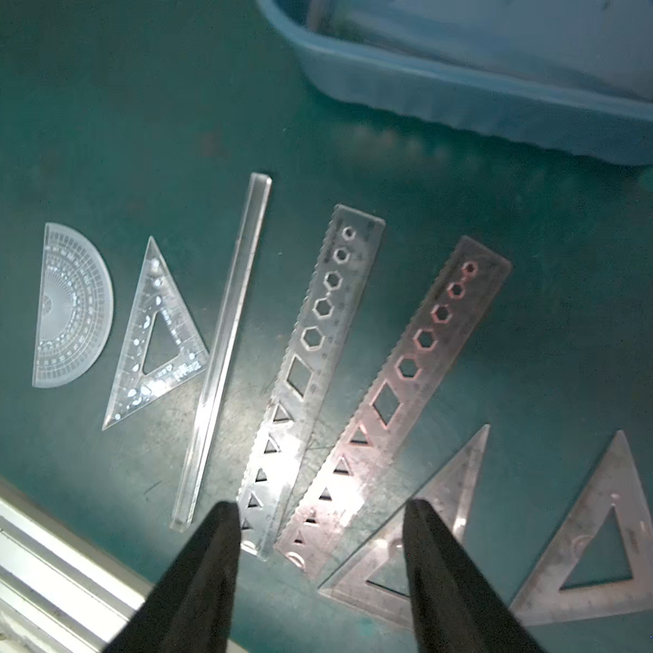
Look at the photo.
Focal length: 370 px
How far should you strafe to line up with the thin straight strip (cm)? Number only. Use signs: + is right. -5.8
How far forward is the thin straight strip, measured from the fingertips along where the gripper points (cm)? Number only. 14.3
